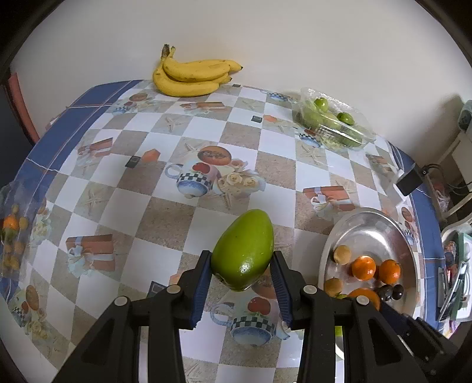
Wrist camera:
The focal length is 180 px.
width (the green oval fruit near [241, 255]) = 3 cm.
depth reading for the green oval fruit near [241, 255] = 10 cm.
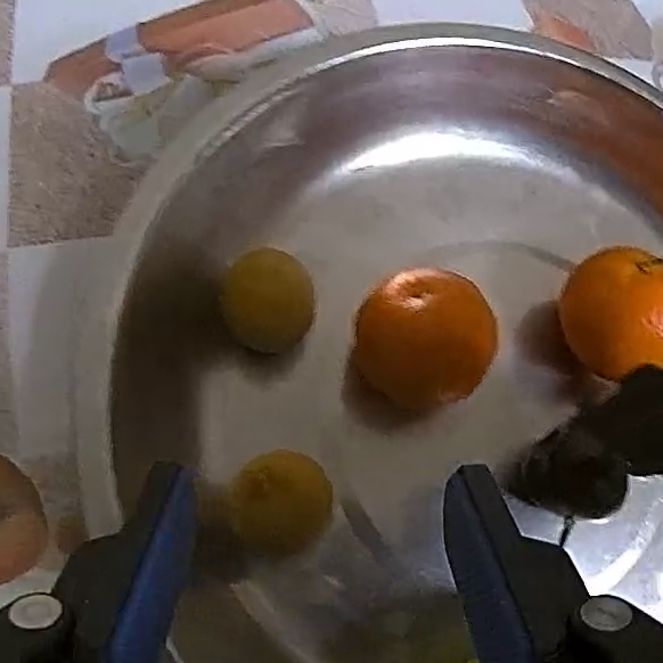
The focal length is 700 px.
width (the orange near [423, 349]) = 4 cm.
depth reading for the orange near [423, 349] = 17 cm.
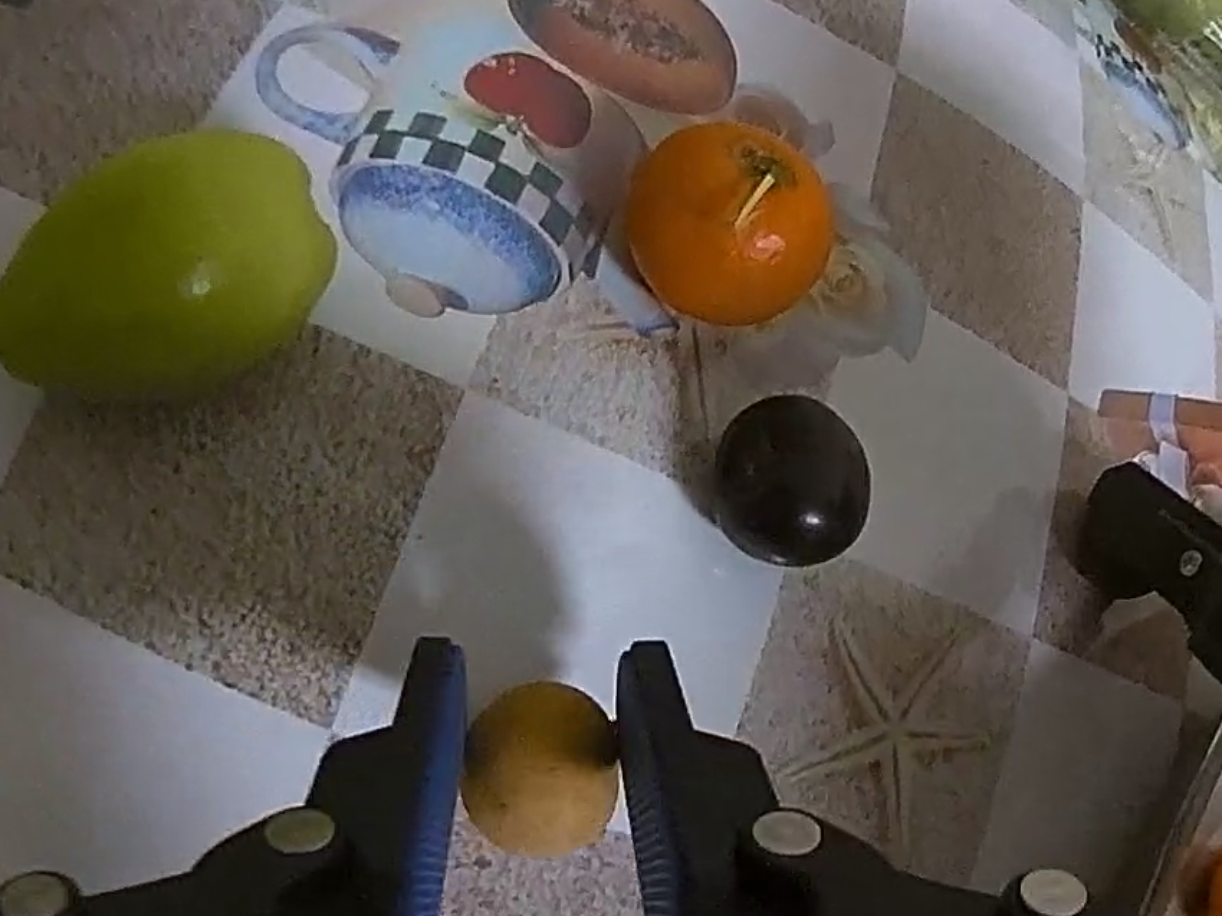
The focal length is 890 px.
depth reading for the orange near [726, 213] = 14 cm.
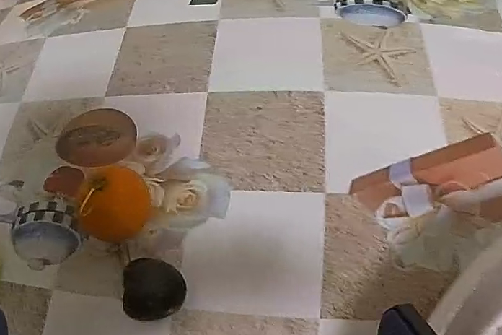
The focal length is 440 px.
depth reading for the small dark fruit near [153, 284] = 19 cm.
